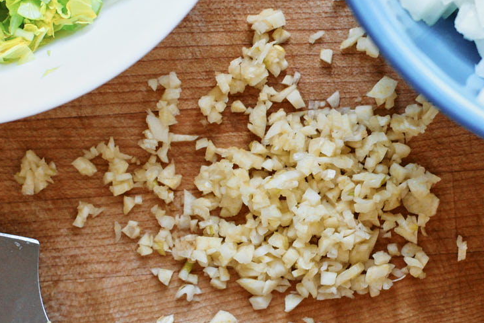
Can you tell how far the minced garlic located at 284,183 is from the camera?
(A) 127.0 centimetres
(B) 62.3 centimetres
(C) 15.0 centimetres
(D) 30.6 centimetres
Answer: D
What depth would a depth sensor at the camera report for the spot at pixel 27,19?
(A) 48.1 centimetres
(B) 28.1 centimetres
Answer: B
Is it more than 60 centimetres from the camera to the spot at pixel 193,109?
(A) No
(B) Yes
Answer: A
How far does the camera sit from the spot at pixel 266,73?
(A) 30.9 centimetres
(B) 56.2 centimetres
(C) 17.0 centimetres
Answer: A
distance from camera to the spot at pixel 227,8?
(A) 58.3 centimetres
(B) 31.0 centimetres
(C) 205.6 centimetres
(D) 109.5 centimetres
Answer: B
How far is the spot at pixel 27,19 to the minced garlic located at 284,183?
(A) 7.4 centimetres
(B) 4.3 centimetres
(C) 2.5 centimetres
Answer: A
